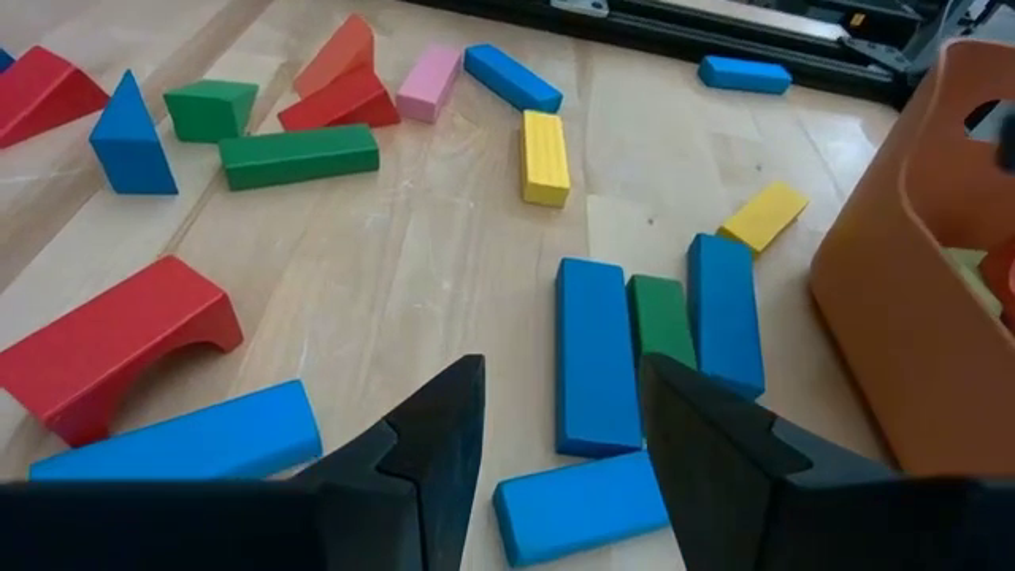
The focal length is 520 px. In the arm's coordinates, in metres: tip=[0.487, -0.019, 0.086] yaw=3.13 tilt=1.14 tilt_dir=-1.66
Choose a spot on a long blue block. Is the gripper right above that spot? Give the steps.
Long blue block: at (597, 387)
Going straight down, the gripper lands at: (508, 510)
Offset right in the image ≈ 0.034 m
Offset up in the image ≈ 0.047 m
Image right, in the arm's axes = (cos(yaw), sin(yaw)) = (cos(3.13), sin(3.13)) = (-1.000, 0.012)
Image up, in the arm's axes = (-sin(yaw), cos(yaw)) = (-0.012, -1.000)
Move = offset right * image right + offset up * image up = 0.034 * (-1.000, 0.012) + 0.047 * (-0.012, -1.000) = (-0.035, -0.047) m
Goal = tip + move = (0.487, -0.019) + (-0.035, -0.047) = (0.452, -0.066) m
Length of the move = sqrt((-0.035)^2 + (-0.047)^2) = 0.059 m
Lined up (within 0.02 m)? 0.059 >= 0.02, so no
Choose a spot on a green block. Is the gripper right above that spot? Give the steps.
Green block: at (302, 156)
Going straight down, the gripper lands at: (508, 510)
Offset right in the image ≈ -0.106 m
Offset up in the image ≈ 0.159 m
Image right, in the arm's axes = (cos(yaw), sin(yaw)) = (cos(3.13), sin(3.13)) = (-1.000, 0.012)
Image up, in the arm's axes = (-sin(yaw), cos(yaw)) = (-0.012, -1.000)
Move = offset right * image right + offset up * image up = -0.106 * (-1.000, 0.012) + 0.159 * (-0.012, -1.000) = (0.104, -0.160) m
Goal = tip + move = (0.487, -0.019) + (0.104, -0.160) = (0.591, -0.179) m
Length of the move = sqrt(0.104^2 + (-0.160)^2) = 0.191 m
Lined up (within 0.02 m)? 0.191 >= 0.02, so no
